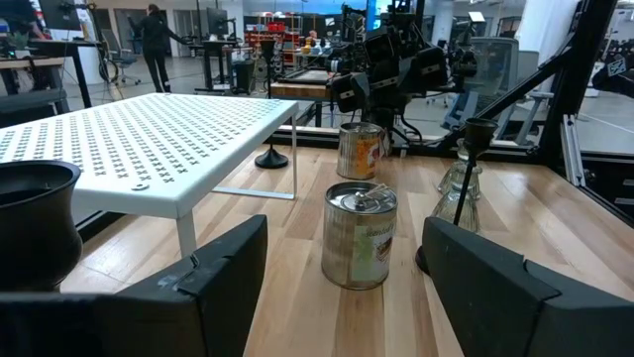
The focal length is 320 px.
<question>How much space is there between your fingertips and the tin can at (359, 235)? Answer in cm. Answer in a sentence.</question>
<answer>The tin can at (359, 235) sits 20.1 centimetres from the gripper's fingertips.</answer>
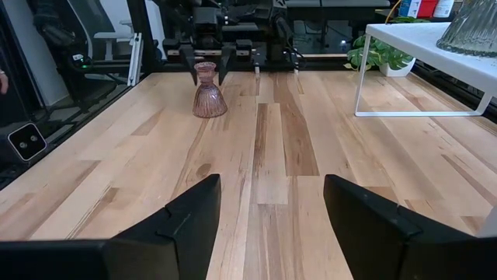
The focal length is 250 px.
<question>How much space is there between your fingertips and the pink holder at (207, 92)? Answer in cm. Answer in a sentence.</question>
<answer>The pink holder at (207, 92) sits 38.9 centimetres from the gripper's fingertips.</answer>
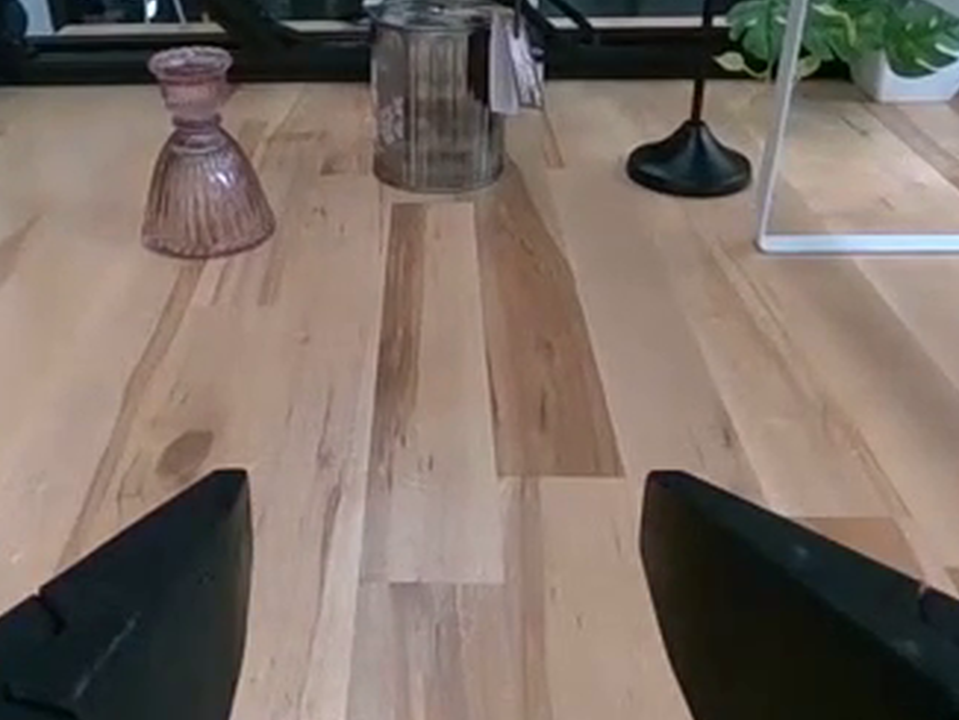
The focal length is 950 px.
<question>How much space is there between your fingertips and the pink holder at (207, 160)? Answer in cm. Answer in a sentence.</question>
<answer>The pink holder at (207, 160) sits 39.0 centimetres from the gripper's fingertips.</answer>
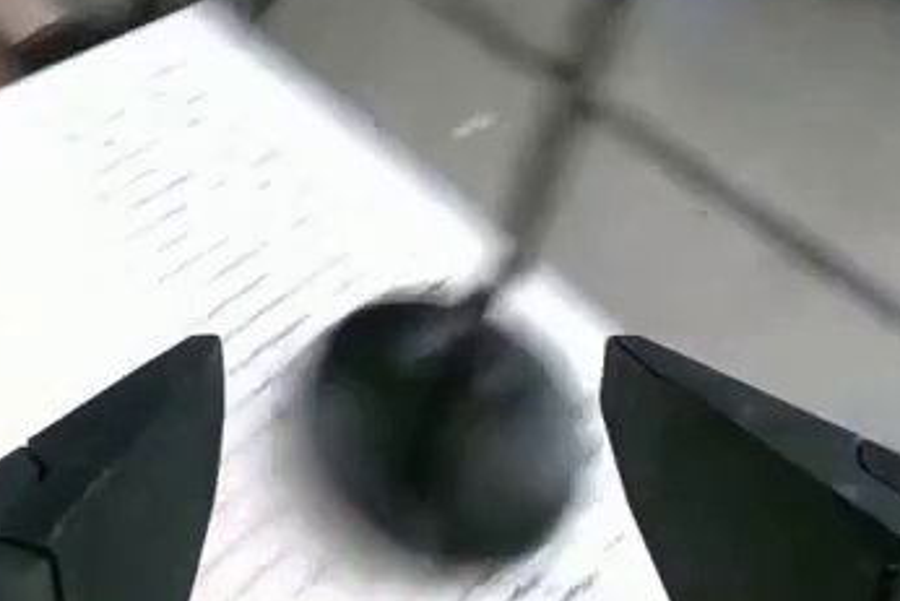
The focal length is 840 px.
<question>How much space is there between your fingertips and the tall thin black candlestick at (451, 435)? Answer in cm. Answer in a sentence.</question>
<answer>The tall thin black candlestick at (451, 435) sits 8.7 centimetres from the gripper's fingertips.</answer>
